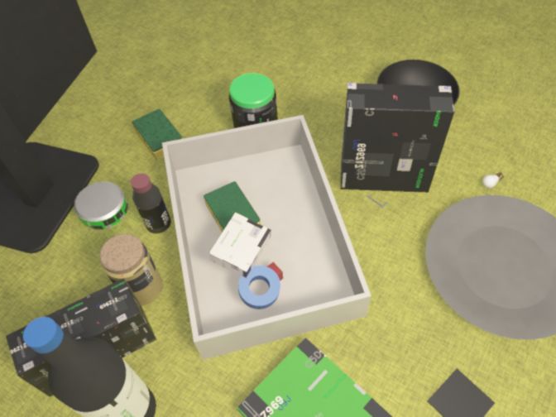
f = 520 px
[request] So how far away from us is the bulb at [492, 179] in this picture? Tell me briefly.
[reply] It's roughly 92.9 cm from the lens.
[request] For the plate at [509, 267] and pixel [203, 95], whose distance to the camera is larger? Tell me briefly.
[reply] Pixel [203, 95] sits farther back.
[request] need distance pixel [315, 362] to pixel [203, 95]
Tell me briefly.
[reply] My estimate is 62.3 cm.
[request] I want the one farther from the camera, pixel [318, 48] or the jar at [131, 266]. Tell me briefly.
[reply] It's pixel [318, 48].
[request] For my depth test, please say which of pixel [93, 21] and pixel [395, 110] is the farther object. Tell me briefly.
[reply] Pixel [93, 21] is further.
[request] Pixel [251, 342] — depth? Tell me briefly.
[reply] The depth is 78.5 cm.
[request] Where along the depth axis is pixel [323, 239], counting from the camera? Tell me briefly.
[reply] Estimated at 89.9 cm.
